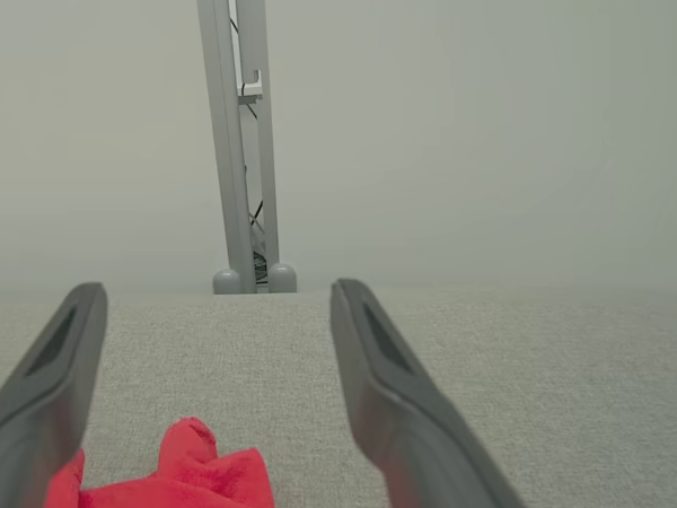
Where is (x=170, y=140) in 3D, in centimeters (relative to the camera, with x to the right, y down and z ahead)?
(-21.0, -14.4, 67.8)

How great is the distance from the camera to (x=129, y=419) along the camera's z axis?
31.0cm

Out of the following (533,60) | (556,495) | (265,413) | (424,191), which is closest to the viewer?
(556,495)

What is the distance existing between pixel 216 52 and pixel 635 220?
1.837ft

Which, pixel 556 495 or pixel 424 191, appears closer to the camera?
pixel 556 495

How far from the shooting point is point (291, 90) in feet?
2.213

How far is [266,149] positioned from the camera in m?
0.704

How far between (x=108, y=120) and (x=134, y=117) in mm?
34

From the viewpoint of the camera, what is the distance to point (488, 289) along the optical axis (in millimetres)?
492

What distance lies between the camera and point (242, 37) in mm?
643

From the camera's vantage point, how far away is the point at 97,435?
29.7 centimetres

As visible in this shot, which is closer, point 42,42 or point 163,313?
point 163,313

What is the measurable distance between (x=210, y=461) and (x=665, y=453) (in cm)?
23.4

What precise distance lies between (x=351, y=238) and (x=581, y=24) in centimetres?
35.1

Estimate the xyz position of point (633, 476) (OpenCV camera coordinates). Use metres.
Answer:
(0.140, 0.108, 0.304)

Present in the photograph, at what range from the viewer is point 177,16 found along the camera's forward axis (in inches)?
24.23

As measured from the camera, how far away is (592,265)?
31.86 inches

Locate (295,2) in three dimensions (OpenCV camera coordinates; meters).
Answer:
(-0.049, -0.284, 0.631)

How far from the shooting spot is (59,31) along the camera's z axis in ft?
1.979

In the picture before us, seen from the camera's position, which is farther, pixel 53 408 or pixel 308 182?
pixel 308 182

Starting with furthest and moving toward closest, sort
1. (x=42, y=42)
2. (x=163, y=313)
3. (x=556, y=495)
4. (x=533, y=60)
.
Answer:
(x=533, y=60) → (x=42, y=42) → (x=163, y=313) → (x=556, y=495)

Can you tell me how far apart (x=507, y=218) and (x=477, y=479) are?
2.389 ft
